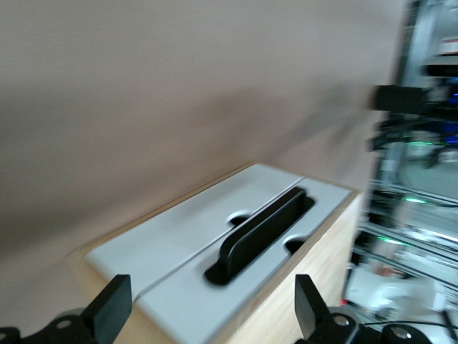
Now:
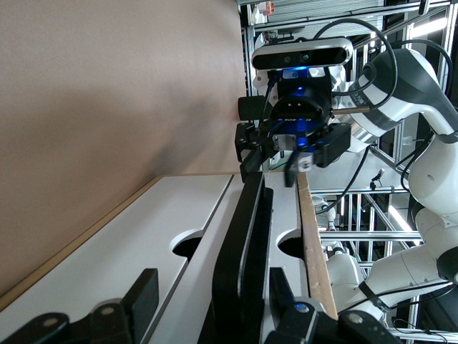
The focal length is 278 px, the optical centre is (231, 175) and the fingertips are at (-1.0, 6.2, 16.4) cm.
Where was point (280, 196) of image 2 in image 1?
[319, 208]
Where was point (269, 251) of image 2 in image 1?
[275, 243]
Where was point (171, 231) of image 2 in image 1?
[236, 206]
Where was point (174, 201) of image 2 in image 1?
[252, 185]
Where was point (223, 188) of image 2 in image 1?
[287, 186]
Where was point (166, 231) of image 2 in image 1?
[234, 205]
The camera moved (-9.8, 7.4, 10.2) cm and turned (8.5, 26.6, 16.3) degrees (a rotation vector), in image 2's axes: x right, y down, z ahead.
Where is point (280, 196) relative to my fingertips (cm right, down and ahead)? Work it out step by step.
In image 1: (319, 208)
Lens distortion: small
With the camera's turn undone = (319, 208) rotated by (-8.5, -26.6, -16.3) degrees = (200, 241)
Parallax in x = 200 - 280 = -80 px
Pixels from centre = 200 - 231 = -31 px
Depth = (focal length · move right - pixels from centre · move ahead) / parallax = (278 · (-9.8) - (-31) · 10.2) / (-80) = (-2724.4 - (-316.2)) / (-80) = -2408.2 / (-80) = 30.1 cm
Right of the camera = (x - centre x) · depth / focal length = (280 - 231) · 30.1 / 278 = 5.3 cm
Down from the camera = (y - centre y) · depth / focal length = (196 - 175) · 30.1 / 278 = 2.3 cm
Offset = (right, down, depth) - fingertips = (5.3, 2.3, 30.1) - (-1.0, 6.2, 16.4) = (6.3, -3.9, 13.7) cm
Between the fingers? no
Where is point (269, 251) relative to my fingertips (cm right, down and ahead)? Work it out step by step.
In image 1: (275, 243)
Lens distortion: small
With the camera's turn undone = (275, 243) rotated by (-8.5, -26.6, -16.3) degrees = (169, 293)
Parallax in x = 169 - 269 = -100 px
Pixels from centre = 169 - 231 = -62 px
Depth = (focal length · move right - pixels from centre · move ahead) / parallax = (278 · (-9.8) - (-62) · 10.2) / (-100) = (-2724.4 - (-632.4)) / (-100) = -2092 / (-100) = 20.9 cm
Right of the camera = (x - centre x) · depth / focal length = (269 - 231) · 20.9 / 278 = 2.9 cm
Down from the camera = (y - centre y) · depth / focal length = (251 - 175) · 20.9 / 278 = 5.7 cm
Offset = (right, down, depth) - fingertips = (2.9, 5.7, 20.9) - (-1.0, 6.2, 16.4) = (3.9, -0.5, 4.5) cm
Between the fingers? no
